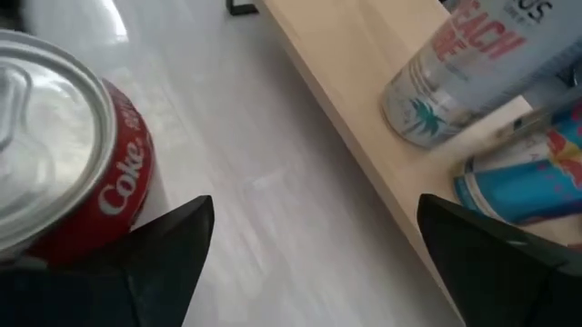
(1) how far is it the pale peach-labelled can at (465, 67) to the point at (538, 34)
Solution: 0.033 m
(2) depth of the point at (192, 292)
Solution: 0.090 m
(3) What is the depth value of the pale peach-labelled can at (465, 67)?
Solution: 0.155 m
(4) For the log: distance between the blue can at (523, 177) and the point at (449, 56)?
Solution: 0.076 m
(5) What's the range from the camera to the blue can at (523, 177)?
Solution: 0.157 m
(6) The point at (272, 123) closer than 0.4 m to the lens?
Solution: yes
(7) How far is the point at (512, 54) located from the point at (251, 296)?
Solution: 0.187 m
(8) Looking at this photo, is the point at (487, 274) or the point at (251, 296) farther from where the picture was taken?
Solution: the point at (251, 296)
